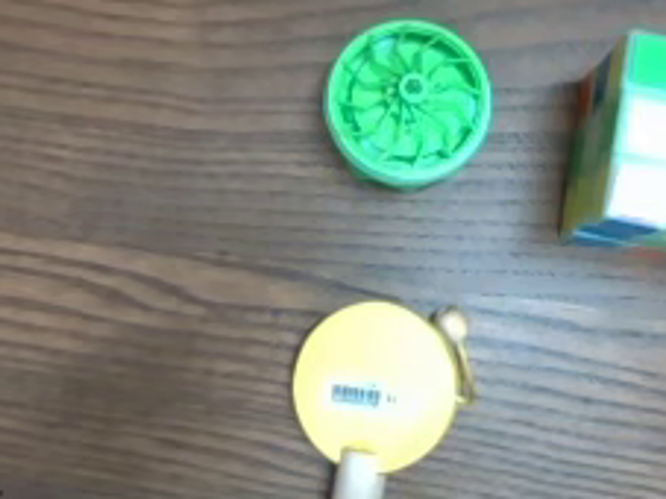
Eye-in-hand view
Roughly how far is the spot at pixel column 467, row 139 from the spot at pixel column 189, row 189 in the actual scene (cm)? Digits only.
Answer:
9.0
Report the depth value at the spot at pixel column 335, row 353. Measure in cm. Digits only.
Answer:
29.2
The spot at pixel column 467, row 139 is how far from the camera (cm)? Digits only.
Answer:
28.9
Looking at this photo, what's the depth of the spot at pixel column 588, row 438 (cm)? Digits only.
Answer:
30.3
